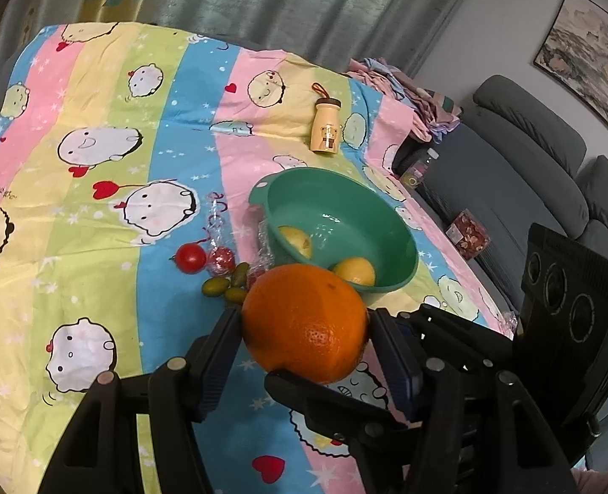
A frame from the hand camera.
* **distant one of point <501, 243>, point <475, 85>:** point <475, 85>
* **distance camera to point <412, 41> (m):** 1.014
* **point <301, 128> depth from viewpoint (m):** 0.617
* **true distance point <475, 85> to point <501, 243> (m):** 0.901
